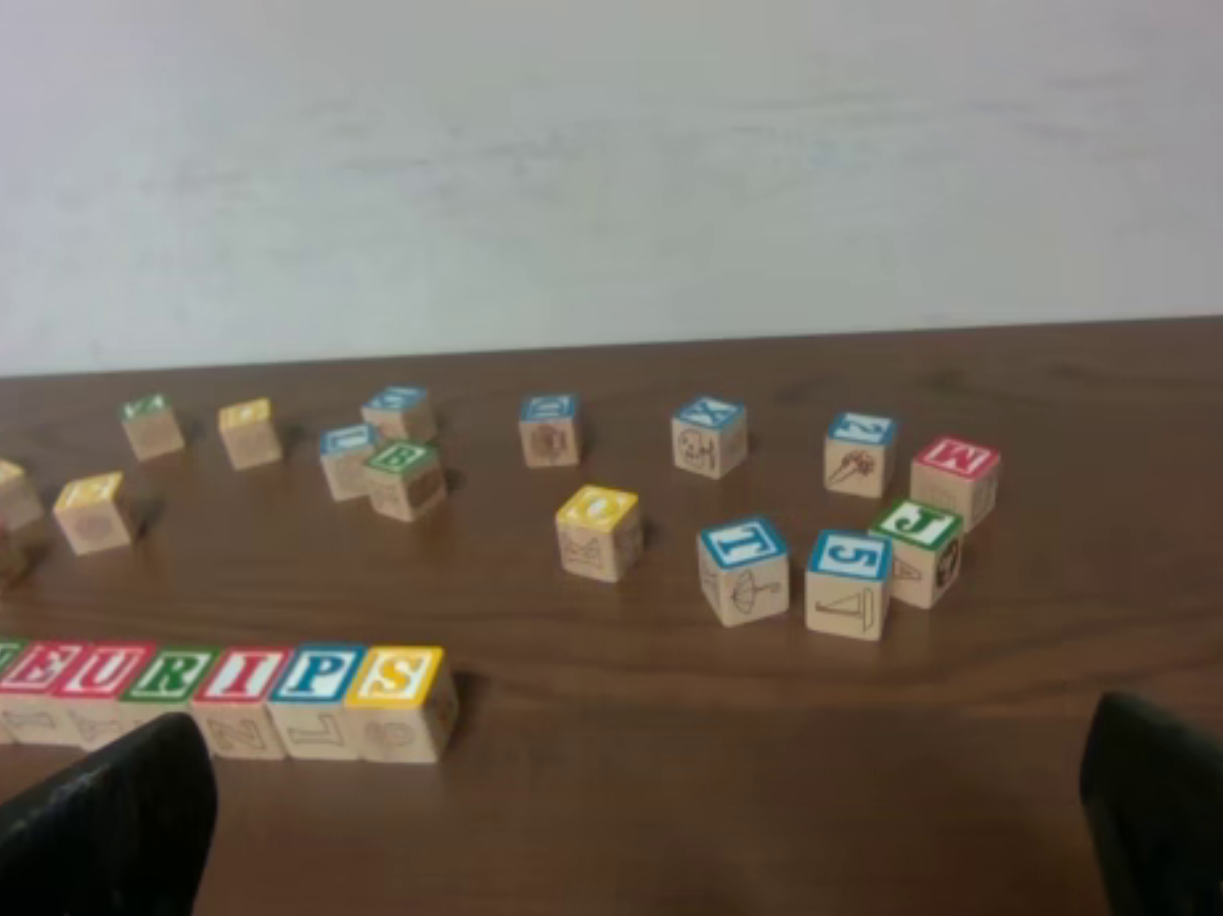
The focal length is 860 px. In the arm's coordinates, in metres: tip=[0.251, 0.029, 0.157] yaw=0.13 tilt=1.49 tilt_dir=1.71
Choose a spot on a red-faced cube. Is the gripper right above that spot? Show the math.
Red-faced cube: pixel (951, 475)
Where the gripper would land: below the image
Gap right in the image: about 0.129 m
Gap up in the image: about 0.275 m
Image right, in the arm's axes = (cos(yaw), sin(yaw)) = (cos(0.13), sin(0.13)) = (0.992, 0.130)
Image up, in the arm's axes = (-sin(yaw), cos(yaw)) = (-0.130, 0.992)
Move = gap right * image right + gap up * image up = 0.129 * (0.992, 0.130) + 0.275 * (-0.130, 0.992) = (0.092, 0.290) m
Target = tip + move = (0.251, 0.029) + (0.092, 0.290) = (0.343, 0.319) m
Distance to move = sqrt(0.092^2 + 0.290^2) = 0.304 m
Lined up (within 0.02 m)? 0.304 >= 0.02, so no
